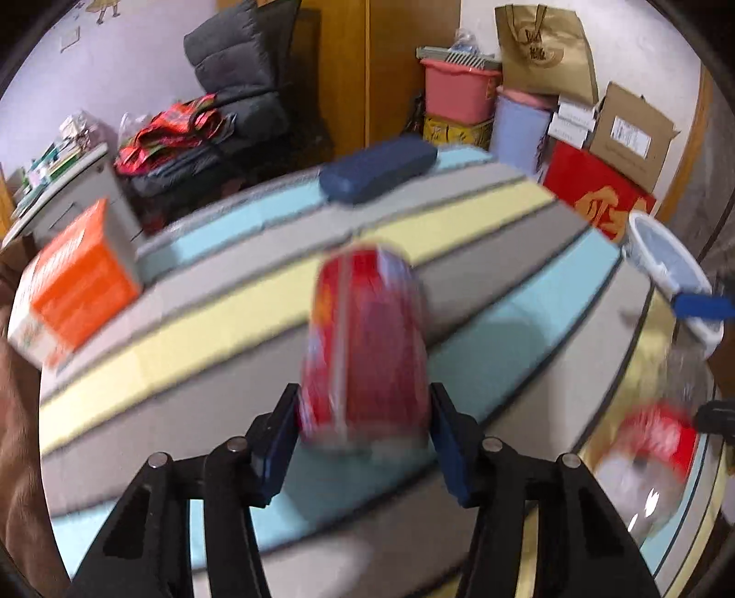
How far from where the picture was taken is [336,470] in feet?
0.375

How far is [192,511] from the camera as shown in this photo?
0.095 meters

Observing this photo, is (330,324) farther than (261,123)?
No

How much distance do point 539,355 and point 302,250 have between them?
176mm

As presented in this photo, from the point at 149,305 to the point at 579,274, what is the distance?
34.7cm

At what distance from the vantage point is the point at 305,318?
6.41 inches

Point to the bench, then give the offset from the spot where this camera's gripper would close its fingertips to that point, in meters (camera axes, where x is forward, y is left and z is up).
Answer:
(257, 322), offset (0.030, 0.063, 0.031)

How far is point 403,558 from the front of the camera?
3.50 inches

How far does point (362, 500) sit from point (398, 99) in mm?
932

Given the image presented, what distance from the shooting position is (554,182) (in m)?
0.702

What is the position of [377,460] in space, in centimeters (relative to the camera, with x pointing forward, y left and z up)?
(11.7, -0.7, -6.5)

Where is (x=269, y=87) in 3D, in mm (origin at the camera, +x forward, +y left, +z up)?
(470, 218, 535)

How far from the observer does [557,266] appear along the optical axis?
7.64 inches

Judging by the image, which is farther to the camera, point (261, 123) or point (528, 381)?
point (261, 123)

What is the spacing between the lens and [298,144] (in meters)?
0.655

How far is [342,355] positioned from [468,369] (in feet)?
0.253

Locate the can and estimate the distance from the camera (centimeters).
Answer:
[365, 349], 10.7 centimeters

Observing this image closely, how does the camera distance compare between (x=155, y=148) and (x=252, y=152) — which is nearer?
(x=155, y=148)

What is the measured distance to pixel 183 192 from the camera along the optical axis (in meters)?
0.494
